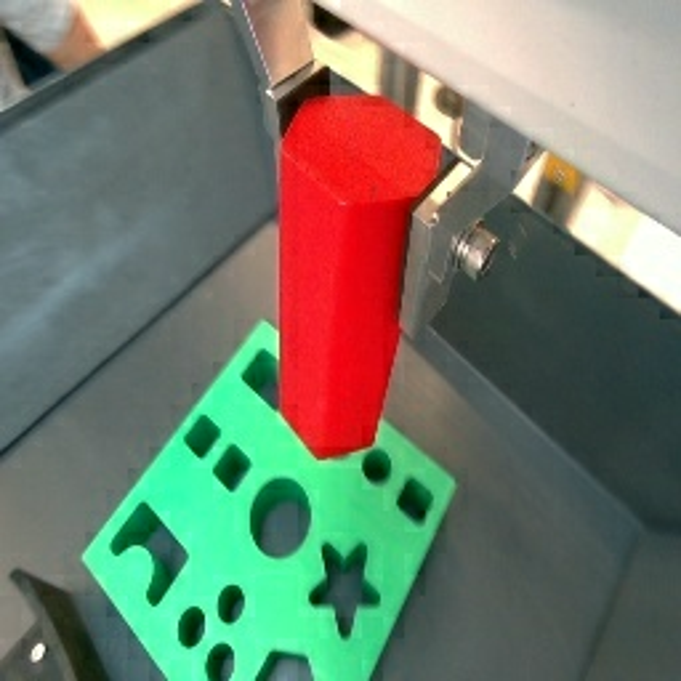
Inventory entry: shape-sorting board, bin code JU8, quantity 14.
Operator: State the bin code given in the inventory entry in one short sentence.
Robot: The bin code is JU8.
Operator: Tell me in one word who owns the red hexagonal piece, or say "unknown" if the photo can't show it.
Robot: Unknown
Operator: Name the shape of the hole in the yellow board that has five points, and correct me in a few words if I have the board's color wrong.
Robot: A star; the board is green.
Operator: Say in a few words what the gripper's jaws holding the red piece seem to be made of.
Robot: Shiny metal
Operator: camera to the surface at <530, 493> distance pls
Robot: 41 cm
